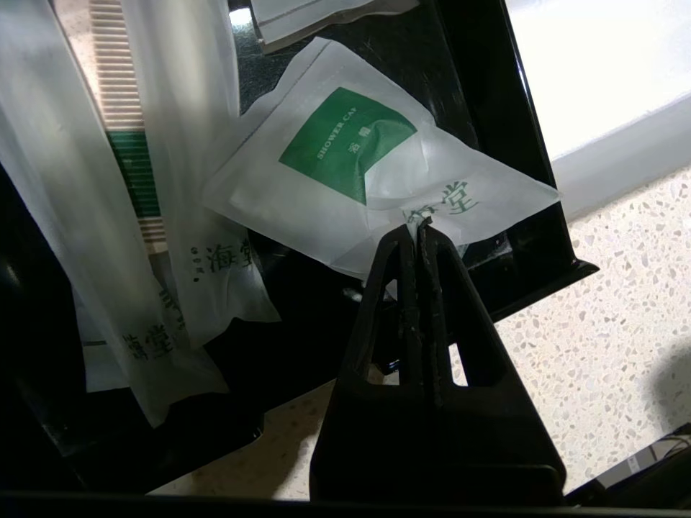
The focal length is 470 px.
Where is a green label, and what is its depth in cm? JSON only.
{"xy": [354, 128], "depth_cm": 15.6}
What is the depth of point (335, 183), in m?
0.15
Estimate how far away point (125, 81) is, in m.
0.15
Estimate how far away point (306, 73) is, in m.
0.17
